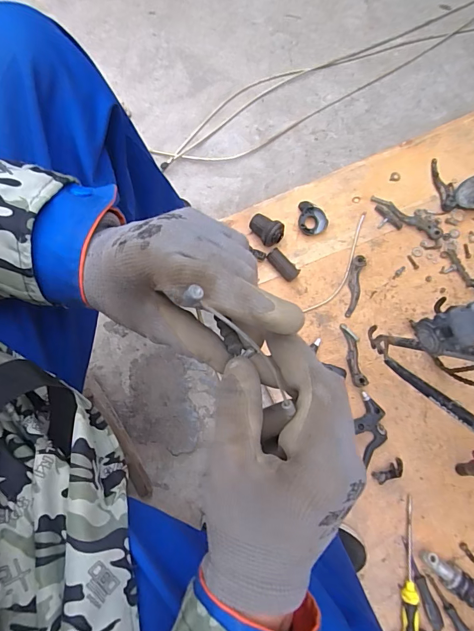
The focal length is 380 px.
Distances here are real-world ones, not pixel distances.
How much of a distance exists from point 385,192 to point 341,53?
14.70 inches

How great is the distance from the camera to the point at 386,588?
0.633 m

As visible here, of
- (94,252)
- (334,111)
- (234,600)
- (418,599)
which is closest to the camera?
(234,600)

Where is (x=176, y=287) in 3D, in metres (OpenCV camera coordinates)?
(-0.033, -0.015, 0.205)

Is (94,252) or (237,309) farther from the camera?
(94,252)

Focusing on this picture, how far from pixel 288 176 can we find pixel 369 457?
1.943 feet

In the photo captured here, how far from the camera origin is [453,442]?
2.288ft

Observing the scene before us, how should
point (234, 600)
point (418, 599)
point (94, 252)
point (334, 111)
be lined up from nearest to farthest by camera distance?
point (234, 600) → point (94, 252) → point (418, 599) → point (334, 111)

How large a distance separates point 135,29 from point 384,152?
62.6cm

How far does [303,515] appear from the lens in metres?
0.179

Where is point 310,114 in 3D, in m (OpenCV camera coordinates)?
(0.164, -0.447, 0.867)

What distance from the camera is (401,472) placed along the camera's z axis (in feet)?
2.227

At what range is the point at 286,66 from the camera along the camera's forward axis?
2.922 ft

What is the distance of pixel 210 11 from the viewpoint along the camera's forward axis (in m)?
0.921

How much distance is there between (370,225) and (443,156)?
0.234 m

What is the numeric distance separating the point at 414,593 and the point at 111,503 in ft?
1.927

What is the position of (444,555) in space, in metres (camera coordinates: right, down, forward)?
(0.359, 0.417, 0.648)

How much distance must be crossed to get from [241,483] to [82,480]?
154mm

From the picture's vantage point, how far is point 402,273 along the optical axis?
770 millimetres

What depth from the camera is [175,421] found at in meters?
0.700

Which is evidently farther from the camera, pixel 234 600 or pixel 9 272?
pixel 9 272

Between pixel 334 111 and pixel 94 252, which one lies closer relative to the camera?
pixel 94 252

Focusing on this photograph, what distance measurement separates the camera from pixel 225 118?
2.788 feet
